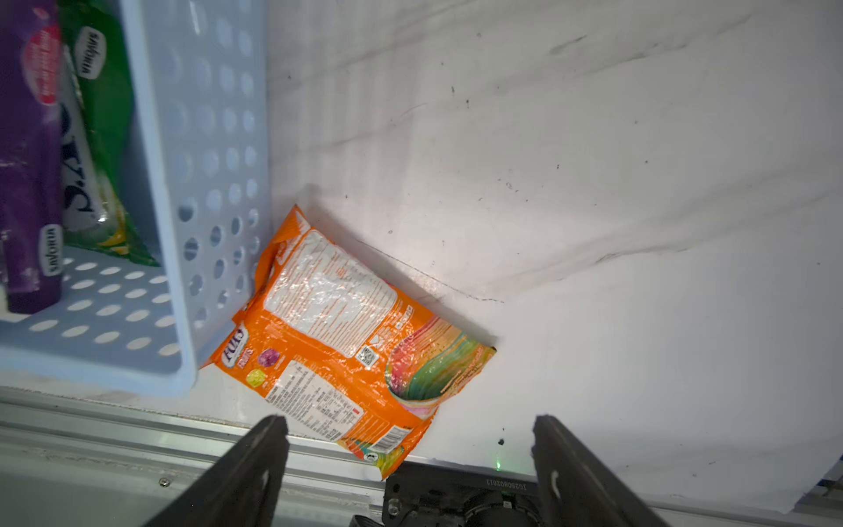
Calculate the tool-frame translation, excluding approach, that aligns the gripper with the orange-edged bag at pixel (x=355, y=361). 3.5 cm to the left / 4.6 cm down
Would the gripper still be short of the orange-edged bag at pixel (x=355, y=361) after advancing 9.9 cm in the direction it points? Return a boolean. false
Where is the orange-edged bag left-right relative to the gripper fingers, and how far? 3.5 cm to the left
